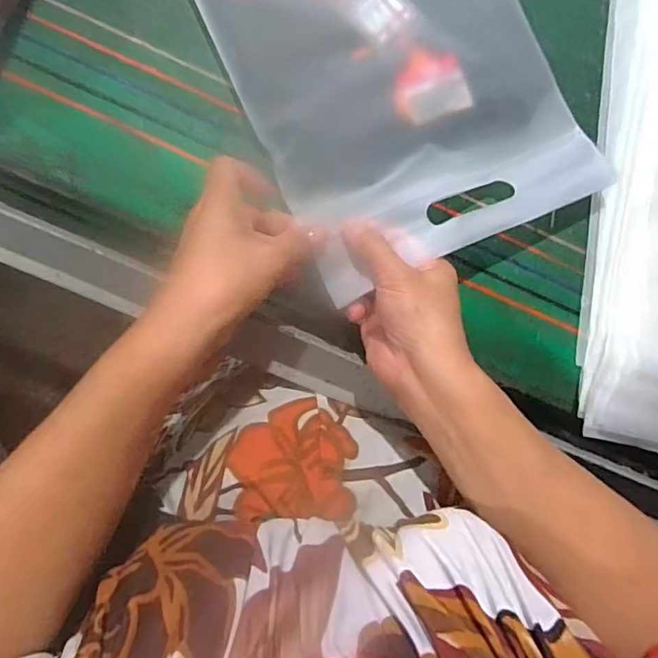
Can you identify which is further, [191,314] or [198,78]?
[198,78]

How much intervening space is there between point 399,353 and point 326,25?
0.797ft

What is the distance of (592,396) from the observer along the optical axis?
16.53 inches

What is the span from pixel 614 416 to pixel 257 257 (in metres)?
0.315

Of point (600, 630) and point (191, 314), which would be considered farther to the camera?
point (600, 630)

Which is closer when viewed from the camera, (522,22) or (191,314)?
(191,314)

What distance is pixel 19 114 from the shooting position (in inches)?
12.71

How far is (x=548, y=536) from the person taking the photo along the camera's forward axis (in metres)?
0.299

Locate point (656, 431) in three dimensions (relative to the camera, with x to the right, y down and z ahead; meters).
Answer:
(0.257, 0.073, 0.431)

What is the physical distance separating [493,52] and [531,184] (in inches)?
4.22

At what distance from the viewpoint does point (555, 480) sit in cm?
30.7

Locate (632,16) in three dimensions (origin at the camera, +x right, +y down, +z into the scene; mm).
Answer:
(260, -269, 401)

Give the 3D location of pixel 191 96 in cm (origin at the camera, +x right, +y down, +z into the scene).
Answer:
(-10.3, -17.5, 34.6)

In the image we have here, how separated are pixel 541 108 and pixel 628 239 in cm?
12.8

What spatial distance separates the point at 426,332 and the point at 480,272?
0.104 metres

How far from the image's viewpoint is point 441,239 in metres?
0.352

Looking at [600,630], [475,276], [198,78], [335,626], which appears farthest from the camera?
[475,276]

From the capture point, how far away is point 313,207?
339mm

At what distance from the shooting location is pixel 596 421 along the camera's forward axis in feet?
1.387

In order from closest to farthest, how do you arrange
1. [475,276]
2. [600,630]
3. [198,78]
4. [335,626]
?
1. [335,626]
2. [600,630]
3. [198,78]
4. [475,276]

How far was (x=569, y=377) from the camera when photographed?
42.4cm

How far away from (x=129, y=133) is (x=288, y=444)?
0.821 feet

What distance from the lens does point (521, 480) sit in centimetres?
30.7
